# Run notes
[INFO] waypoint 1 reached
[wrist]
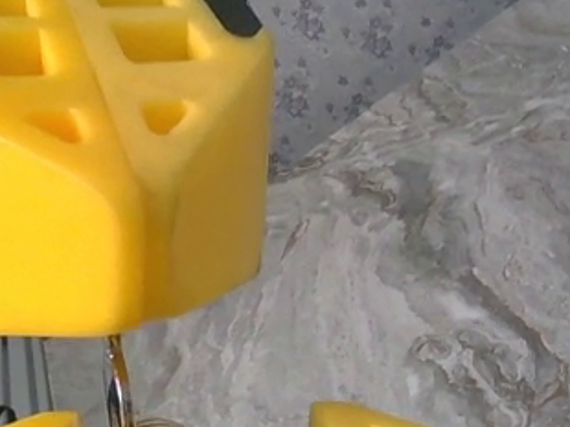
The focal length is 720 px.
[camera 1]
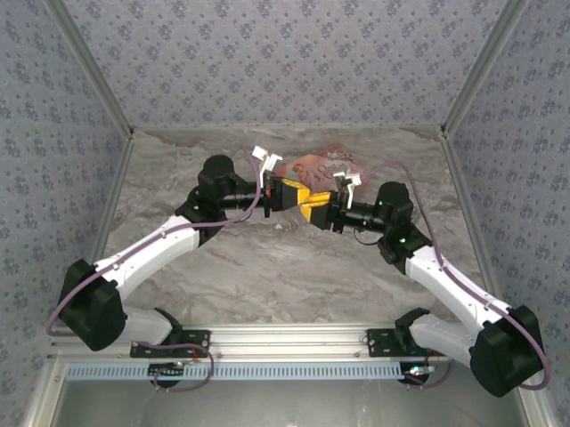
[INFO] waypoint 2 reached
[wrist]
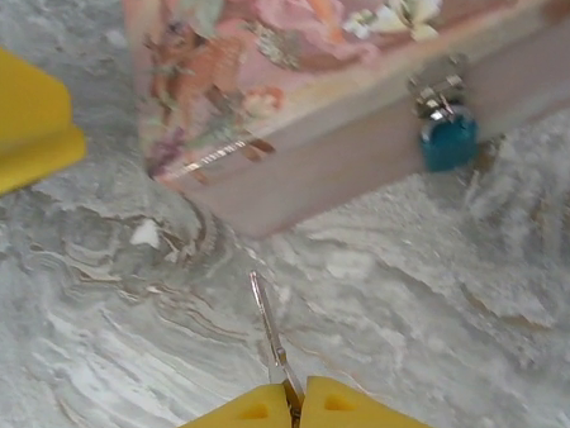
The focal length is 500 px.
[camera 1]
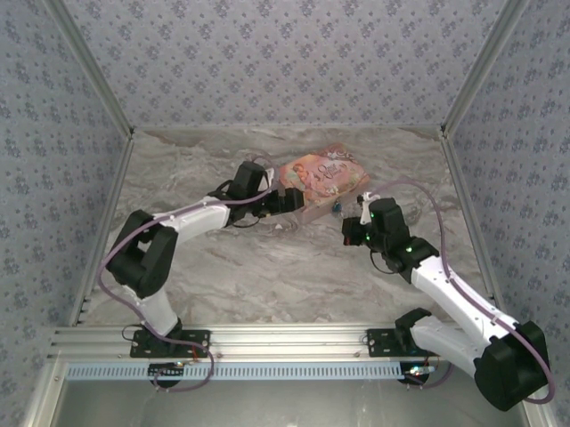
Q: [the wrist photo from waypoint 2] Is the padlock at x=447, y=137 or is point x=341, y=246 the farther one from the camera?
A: Point x=341, y=246 is deeper.
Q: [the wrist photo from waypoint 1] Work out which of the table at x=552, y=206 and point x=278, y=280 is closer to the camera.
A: The table at x=552, y=206, it seems.
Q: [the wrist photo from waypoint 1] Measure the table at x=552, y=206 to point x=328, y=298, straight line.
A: Approximately 17.3 centimeters.
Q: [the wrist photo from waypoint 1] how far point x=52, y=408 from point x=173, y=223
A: Roughly 62.1 centimeters.
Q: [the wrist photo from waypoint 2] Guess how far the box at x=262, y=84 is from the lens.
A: Approximately 20.0 centimeters.
